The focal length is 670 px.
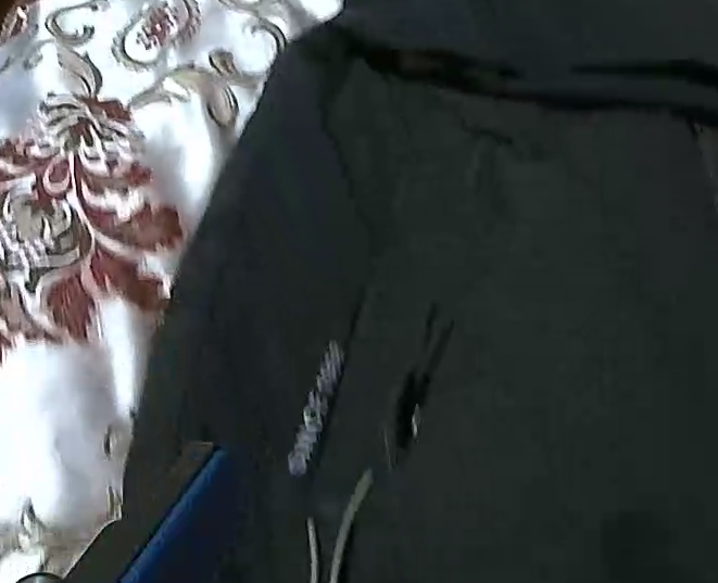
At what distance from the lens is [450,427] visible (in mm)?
222

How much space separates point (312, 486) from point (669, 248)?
0.183 metres

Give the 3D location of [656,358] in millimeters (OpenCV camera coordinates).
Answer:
(110, 26, 232)

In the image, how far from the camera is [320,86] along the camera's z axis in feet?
1.158

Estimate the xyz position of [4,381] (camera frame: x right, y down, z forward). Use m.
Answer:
(-0.136, 0.034, 0.227)

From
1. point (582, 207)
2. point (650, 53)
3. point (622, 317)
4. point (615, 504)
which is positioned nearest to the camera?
point (615, 504)

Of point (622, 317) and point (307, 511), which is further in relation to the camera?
point (622, 317)

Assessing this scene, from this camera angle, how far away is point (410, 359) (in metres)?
0.243

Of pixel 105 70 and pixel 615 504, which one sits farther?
pixel 105 70

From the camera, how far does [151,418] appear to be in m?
0.228

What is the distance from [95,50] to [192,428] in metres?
0.282

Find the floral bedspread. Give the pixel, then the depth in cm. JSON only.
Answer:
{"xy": [22, 200], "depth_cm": 29.0}

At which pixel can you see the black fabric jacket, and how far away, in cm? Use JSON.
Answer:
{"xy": [315, 406], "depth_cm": 23.4}

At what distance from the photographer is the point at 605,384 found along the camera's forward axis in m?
0.225

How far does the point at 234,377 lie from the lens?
0.783 ft

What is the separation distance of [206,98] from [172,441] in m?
0.212

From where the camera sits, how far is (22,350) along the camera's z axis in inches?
9.31

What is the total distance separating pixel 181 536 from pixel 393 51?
1.089 feet

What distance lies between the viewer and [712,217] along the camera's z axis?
28.7 centimetres
